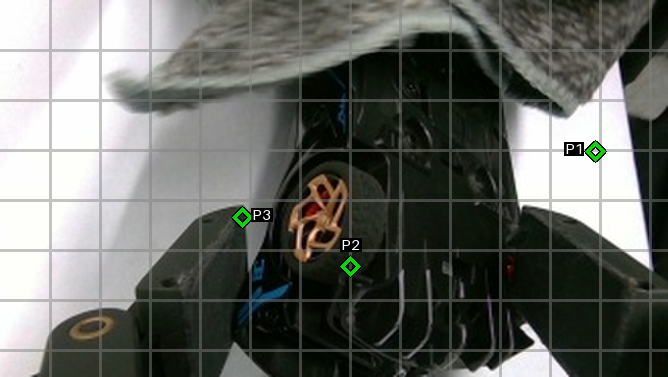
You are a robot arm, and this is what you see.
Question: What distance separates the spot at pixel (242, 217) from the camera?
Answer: approximately 3.7 in

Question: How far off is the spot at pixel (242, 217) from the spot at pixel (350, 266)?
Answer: approximately 1.3 in

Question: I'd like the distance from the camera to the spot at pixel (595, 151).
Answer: approximately 6.5 in

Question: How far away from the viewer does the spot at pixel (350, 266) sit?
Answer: approximately 2.7 in

